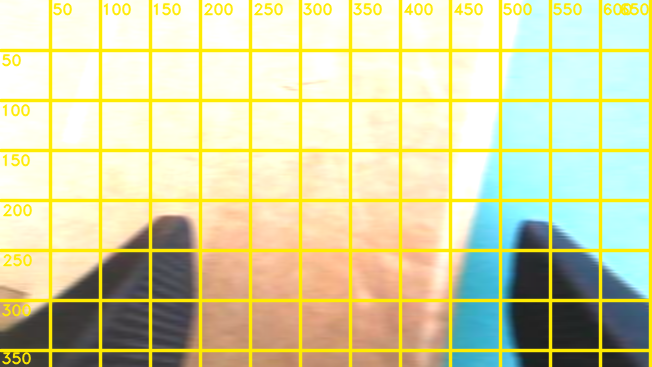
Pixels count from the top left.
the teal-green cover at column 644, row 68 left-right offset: right by 9.7 cm
